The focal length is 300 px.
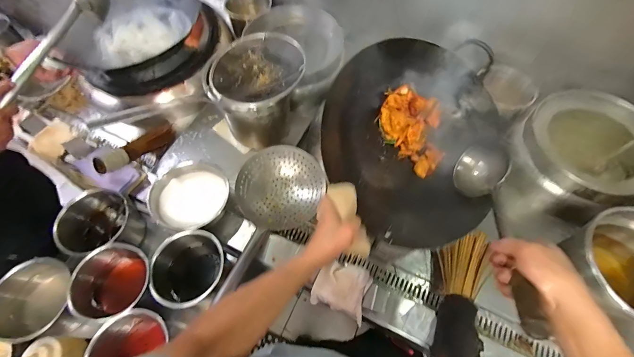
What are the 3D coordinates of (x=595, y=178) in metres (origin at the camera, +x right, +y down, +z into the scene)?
(0.649, 0.001, 0.693)

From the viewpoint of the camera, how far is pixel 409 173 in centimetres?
73.1

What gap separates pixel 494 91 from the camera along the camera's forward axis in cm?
90.1

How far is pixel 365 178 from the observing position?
0.674 m

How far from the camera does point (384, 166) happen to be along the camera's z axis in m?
0.706

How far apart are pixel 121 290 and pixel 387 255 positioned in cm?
66.8

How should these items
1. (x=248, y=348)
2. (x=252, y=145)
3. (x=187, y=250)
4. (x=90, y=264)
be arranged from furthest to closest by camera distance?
(x=252, y=145) > (x=187, y=250) > (x=90, y=264) > (x=248, y=348)

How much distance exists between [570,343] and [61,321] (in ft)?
2.793

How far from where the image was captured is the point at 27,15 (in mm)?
991

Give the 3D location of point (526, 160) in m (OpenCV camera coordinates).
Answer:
(0.559, -0.049, 0.794)

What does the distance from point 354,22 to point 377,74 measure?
0.877 feet

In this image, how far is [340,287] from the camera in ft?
2.216

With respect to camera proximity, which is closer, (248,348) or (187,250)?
(248,348)

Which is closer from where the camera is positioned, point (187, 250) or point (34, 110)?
point (187, 250)

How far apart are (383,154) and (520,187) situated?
1.435 feet

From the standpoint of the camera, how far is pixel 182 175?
2.510ft

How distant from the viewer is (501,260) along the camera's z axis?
38.3cm

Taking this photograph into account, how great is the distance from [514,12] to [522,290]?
0.775m

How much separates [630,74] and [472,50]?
1.718ft

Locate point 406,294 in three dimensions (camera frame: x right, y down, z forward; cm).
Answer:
(22.5, 29.0, 74.3)

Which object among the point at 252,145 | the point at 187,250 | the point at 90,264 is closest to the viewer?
the point at 90,264

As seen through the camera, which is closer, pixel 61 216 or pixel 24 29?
pixel 61 216

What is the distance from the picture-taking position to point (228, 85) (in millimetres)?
759
